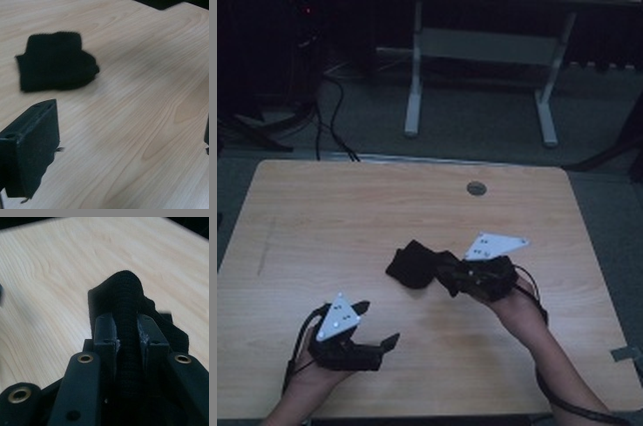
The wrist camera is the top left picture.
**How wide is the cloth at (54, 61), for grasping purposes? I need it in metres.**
about 0.090 m

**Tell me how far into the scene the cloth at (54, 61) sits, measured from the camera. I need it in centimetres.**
about 22.1 cm

